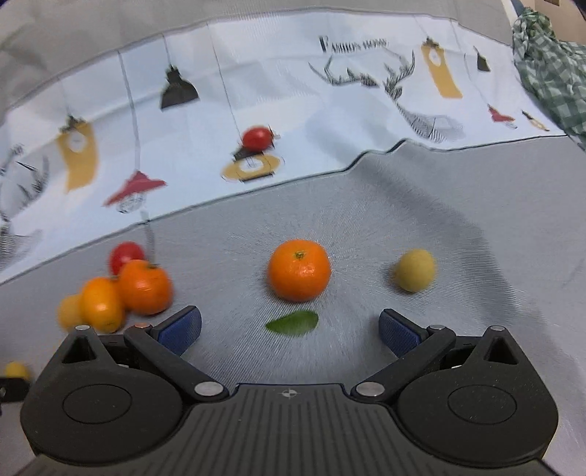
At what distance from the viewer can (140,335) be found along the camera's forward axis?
80 millimetres

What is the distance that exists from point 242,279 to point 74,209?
0.857 feet

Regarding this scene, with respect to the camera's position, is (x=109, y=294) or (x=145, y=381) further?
(x=109, y=294)

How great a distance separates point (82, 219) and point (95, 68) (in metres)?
0.224

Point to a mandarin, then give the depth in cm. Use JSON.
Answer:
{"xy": [299, 270], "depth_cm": 15.7}

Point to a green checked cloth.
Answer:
(549, 69)

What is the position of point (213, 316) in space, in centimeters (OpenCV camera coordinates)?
(-4.8, 4.5, 16.4)

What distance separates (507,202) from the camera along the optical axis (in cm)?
20.7

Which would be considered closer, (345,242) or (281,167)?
(345,242)

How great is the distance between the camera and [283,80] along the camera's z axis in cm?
34.2

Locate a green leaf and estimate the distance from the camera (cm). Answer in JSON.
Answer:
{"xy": [292, 322], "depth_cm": 15.8}

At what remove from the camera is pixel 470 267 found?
0.525ft

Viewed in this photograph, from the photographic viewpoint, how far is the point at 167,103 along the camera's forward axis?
0.321 meters

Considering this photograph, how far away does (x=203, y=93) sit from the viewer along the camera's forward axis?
0.328 m

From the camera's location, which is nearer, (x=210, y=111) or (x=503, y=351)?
(x=503, y=351)

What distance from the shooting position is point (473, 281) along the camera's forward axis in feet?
0.504

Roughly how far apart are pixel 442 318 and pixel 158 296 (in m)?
0.178

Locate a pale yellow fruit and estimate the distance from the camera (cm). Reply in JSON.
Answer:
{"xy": [415, 270], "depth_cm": 15.6}

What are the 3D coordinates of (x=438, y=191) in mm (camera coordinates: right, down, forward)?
(126, -46, 206)

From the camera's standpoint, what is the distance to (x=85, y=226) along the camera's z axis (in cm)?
24.0

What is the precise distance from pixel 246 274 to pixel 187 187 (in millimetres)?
134
